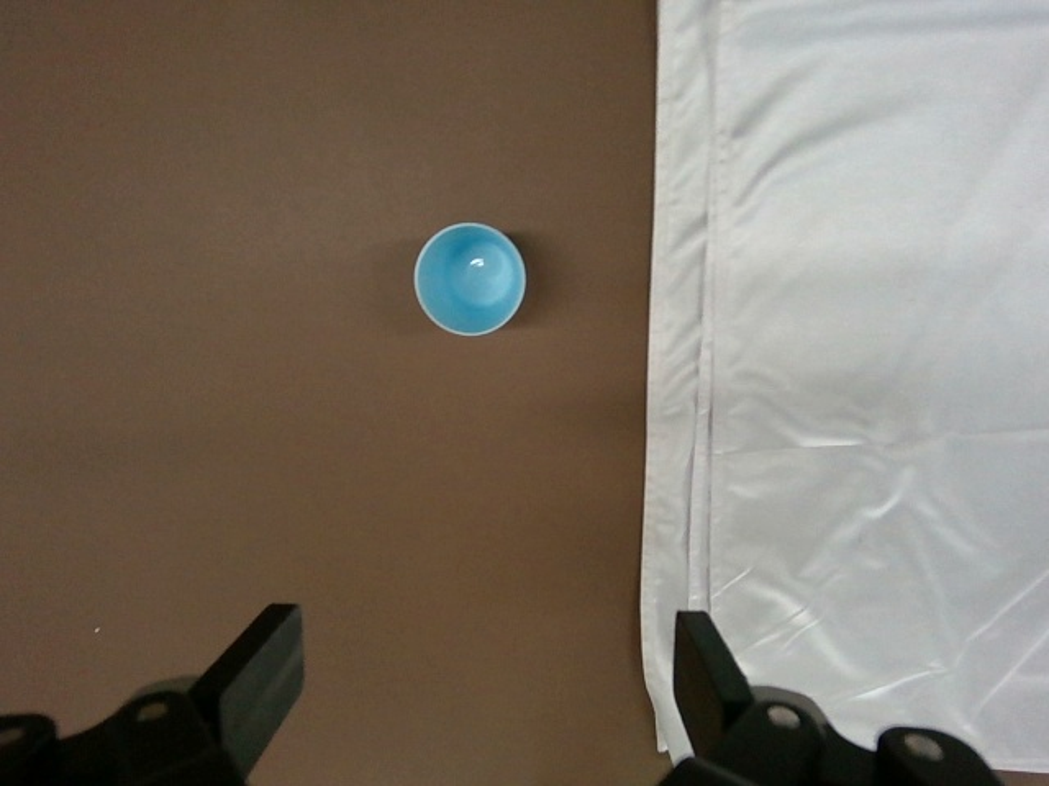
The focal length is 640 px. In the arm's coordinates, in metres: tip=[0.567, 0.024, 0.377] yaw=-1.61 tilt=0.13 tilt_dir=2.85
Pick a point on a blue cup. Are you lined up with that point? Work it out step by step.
Blue cup: at (471, 280)
Spot straight below the gripper: (531, 379)
Offset right in the picture ≈ -0.047 m
Offset up in the picture ≈ 0.083 m
Picture right, in the arm's axes = (cos(yaw), sin(yaw)) = (cos(-1.61), sin(-1.61)) = (-0.039, -0.999)
Picture up, in the arm's axes = (-sin(yaw), cos(yaw)) = (0.999, -0.039)
Move = offset right * picture right + offset up * picture up = -0.047 * (-0.039, -0.999) + 0.083 * (0.999, -0.039) = (0.085, 0.044) m
Target = tip + move = (0.567, 0.024) + (0.085, 0.044) = (0.652, 0.068) m
Distance to move = sqrt(0.085^2 + 0.044^2) = 0.096 m
Lined up (within 0.02 m)? 0.096 >= 0.02, so no
